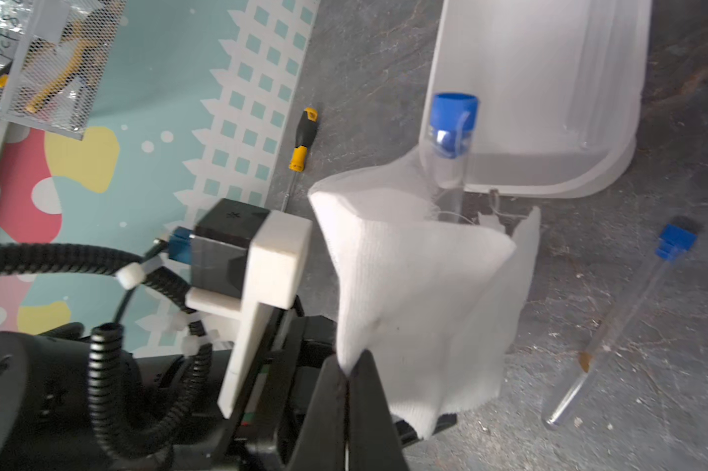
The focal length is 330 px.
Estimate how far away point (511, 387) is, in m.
0.279
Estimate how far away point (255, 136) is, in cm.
74.6
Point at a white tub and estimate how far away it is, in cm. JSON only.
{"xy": [515, 12], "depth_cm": 35.3}
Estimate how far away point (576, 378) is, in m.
0.247
